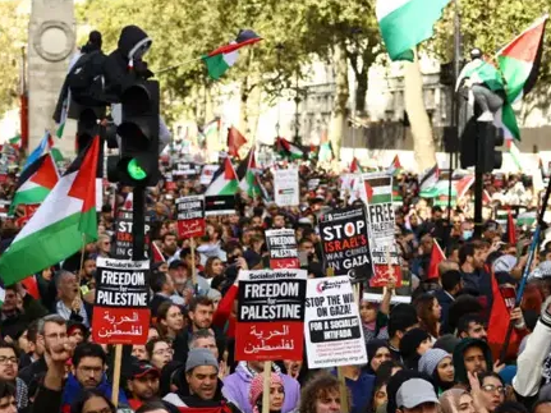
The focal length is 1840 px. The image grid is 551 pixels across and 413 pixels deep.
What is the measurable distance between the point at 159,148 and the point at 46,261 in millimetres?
1233

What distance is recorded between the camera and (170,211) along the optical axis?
31586 mm

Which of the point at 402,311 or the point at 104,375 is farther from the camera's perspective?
the point at 402,311

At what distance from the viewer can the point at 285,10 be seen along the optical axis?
5091cm

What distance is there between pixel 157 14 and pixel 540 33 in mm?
45941

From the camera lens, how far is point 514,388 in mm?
10496

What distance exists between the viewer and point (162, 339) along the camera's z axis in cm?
1324

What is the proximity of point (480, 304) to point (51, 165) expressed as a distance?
6.47 m

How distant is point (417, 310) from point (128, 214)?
569 cm

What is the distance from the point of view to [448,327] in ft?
46.0

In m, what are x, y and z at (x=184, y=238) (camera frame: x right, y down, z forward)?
(-1.07, 0.38, 21.82)

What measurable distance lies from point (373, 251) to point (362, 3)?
35.4m

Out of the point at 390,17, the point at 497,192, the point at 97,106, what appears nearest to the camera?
the point at 97,106

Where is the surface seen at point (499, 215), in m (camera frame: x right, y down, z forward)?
(3.74, 0.15, 31.33)

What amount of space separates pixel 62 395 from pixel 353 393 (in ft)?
9.24

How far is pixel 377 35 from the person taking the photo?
54671 mm

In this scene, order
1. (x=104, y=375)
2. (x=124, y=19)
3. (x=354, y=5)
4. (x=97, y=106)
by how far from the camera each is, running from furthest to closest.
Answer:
1. (x=124, y=19)
2. (x=354, y=5)
3. (x=97, y=106)
4. (x=104, y=375)

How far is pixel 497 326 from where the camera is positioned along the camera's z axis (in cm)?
1310

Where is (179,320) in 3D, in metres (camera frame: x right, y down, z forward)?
(-0.73, 0.87, 14.04)

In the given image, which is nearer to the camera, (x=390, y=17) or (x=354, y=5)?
(x=390, y=17)

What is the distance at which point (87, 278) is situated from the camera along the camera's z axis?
59.9 feet

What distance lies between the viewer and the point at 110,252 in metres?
21.5

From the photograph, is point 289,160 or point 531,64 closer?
point 531,64
